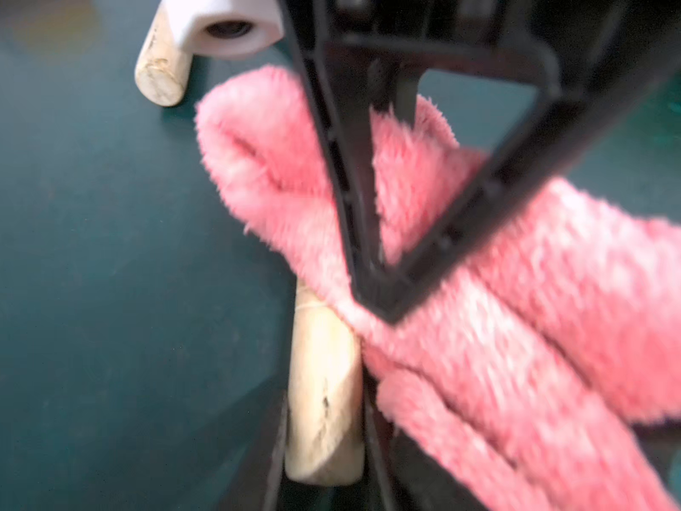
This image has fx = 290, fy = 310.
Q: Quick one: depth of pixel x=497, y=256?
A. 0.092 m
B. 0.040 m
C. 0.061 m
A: C
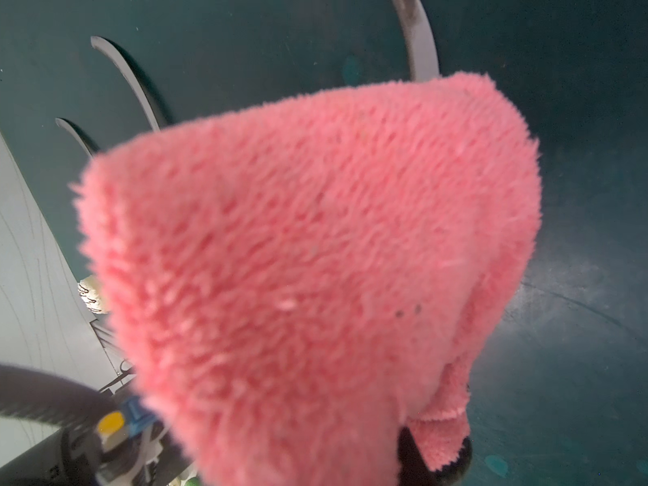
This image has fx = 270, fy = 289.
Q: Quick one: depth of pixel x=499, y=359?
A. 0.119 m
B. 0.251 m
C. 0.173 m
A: C
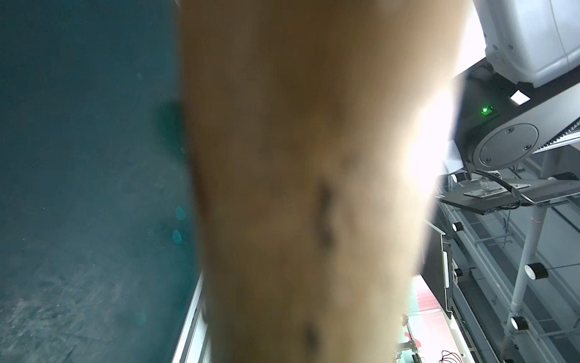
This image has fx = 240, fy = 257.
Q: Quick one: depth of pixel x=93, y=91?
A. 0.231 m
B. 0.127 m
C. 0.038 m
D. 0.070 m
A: A
